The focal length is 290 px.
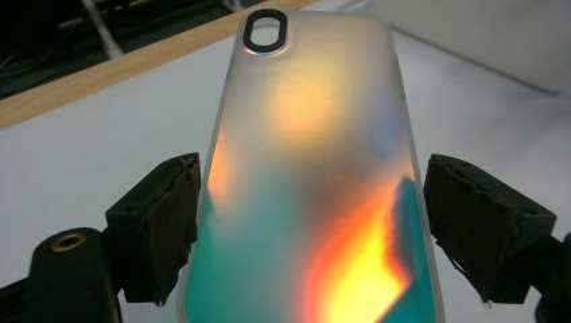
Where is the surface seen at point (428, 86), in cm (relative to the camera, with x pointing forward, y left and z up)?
(33.6, -16.5, 8.7)

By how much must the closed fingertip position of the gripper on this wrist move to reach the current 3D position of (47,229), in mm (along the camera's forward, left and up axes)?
(120, 201, -47)

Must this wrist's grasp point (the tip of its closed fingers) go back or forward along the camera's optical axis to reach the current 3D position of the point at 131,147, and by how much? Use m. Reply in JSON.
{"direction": "forward", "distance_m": 0.173}

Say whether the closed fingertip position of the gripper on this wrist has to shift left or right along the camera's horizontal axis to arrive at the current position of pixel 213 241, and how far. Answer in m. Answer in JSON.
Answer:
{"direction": "left", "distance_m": 0.028}

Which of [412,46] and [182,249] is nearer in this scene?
[182,249]

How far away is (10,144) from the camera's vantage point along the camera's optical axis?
292mm

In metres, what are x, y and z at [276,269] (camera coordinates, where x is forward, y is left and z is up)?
(0.073, 0.002, -0.027)

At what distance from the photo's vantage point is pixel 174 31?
1.66m

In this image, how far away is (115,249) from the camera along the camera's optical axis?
0.213ft

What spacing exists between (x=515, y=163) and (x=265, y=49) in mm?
266

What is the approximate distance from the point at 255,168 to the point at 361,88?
0.168 ft

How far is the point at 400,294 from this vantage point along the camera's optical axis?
0.07 meters

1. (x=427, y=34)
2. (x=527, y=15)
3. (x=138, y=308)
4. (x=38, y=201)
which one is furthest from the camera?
(x=427, y=34)

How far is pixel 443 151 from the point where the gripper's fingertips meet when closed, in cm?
21.5

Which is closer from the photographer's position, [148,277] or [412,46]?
[148,277]

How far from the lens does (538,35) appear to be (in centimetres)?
29.7

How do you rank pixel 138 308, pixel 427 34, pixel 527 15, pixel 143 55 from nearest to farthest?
pixel 138 308 < pixel 527 15 < pixel 427 34 < pixel 143 55

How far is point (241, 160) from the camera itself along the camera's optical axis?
0.09 m

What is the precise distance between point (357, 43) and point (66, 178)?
0.908ft

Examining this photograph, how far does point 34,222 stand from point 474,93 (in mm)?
447

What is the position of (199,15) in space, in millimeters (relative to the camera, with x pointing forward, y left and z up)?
(1777, 523, 895)

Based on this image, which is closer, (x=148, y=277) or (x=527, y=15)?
(x=148, y=277)

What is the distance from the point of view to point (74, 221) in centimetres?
23.7

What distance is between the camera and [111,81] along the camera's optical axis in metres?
0.39

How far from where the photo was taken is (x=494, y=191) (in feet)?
0.23

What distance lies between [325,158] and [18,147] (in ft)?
1.13
